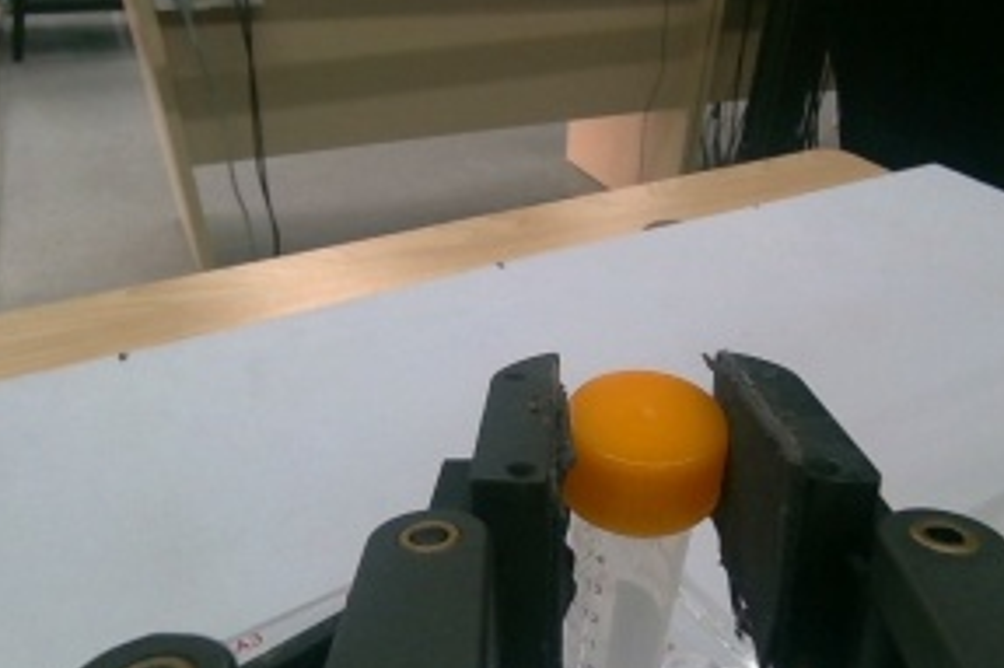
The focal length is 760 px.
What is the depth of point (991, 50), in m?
1.13
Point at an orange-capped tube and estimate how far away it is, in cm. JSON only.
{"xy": [617, 627], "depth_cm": 9.5}
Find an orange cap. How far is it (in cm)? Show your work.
Position in the image: (638, 445)
Edge pixels: (575, 448), (721, 460)
Span in the image = sqrt((721 - 575)^2 + (460 - 448)^2) = 146 px
True span: about 1.8 cm
Distance = focal length * true span / span in the image = 760 * 1.8 / 146 = 9.4 cm
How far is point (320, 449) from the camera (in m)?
0.31
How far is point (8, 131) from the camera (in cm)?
244.4
